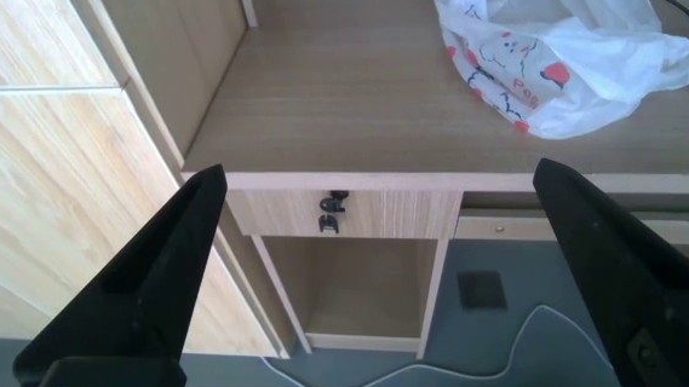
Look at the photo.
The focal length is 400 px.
From where the picture was taken, the bag at [561, 52] is about 38.7 cm away.
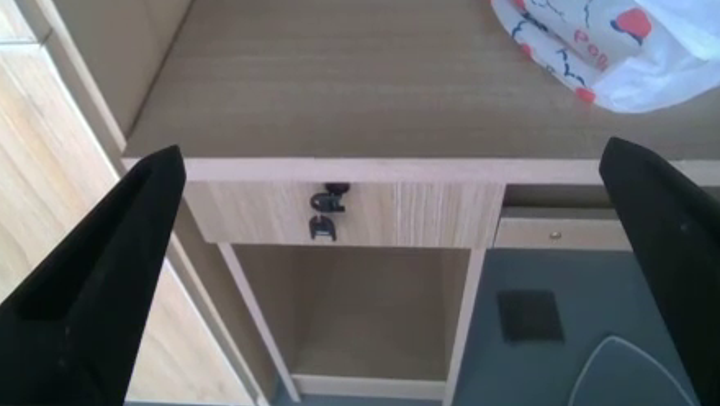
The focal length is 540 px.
From where the picture was taken, the drawer handle at [328, 202] is about 46.8 cm away.
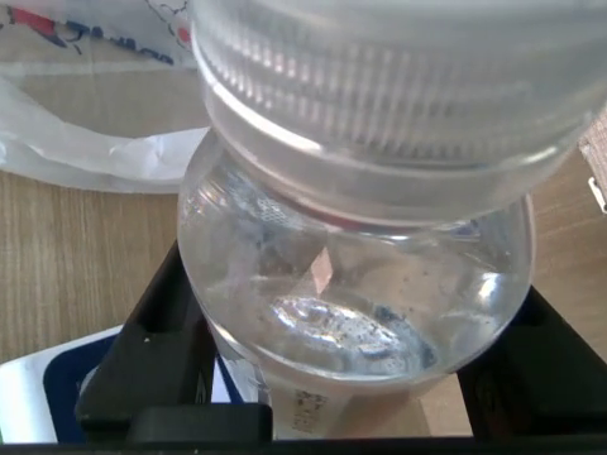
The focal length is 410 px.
From where the picture was taken, the surface at [594, 161] is about 21.3 cm away.
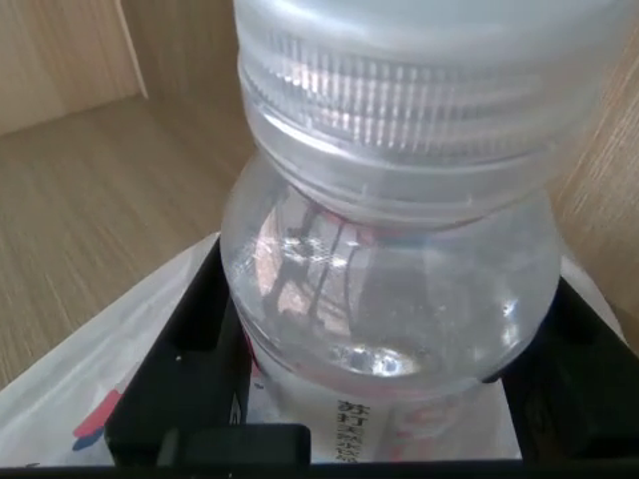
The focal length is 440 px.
From where the picture was taken, the surface at [33, 51] is about 39.2 cm away.
